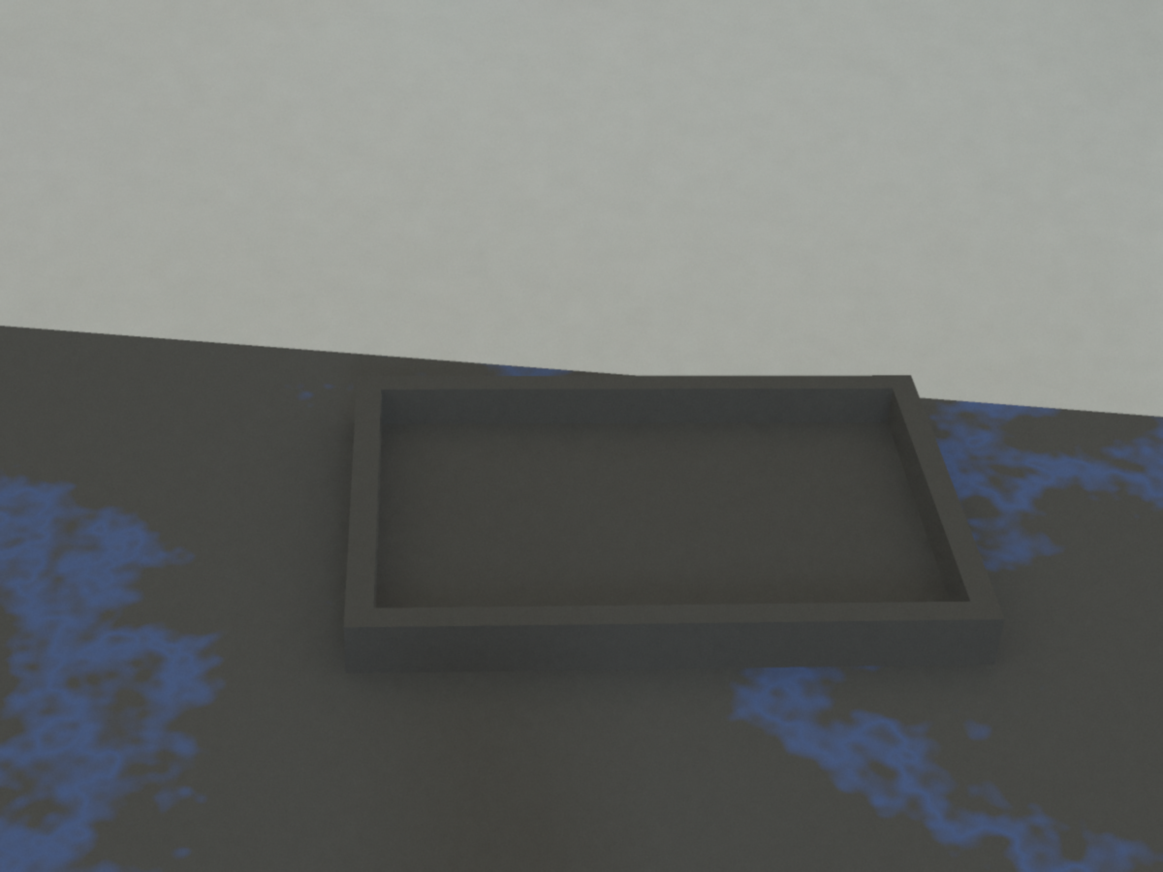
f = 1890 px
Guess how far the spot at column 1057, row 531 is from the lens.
557 mm

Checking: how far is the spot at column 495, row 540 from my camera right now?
537 mm

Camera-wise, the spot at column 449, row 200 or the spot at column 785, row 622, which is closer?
the spot at column 785, row 622

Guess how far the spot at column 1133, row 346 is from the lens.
2442 mm

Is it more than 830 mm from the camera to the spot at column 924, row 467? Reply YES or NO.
NO

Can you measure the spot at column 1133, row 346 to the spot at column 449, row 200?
959 mm

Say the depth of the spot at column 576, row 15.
3263 mm

